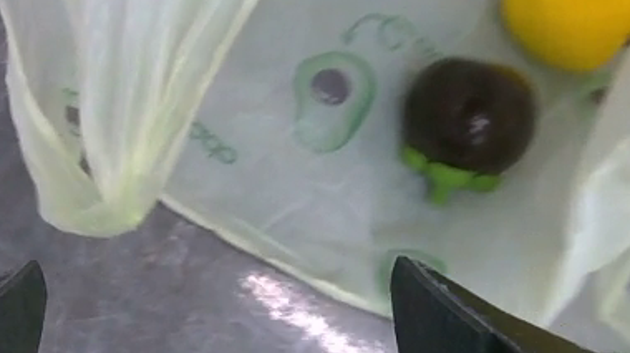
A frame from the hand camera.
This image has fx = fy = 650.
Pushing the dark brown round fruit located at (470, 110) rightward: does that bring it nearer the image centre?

no

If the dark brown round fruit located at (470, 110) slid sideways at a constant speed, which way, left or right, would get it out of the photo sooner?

right

